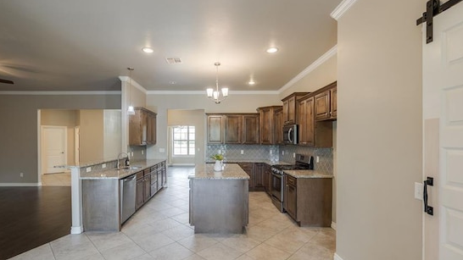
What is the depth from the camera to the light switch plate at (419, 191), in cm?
150.2
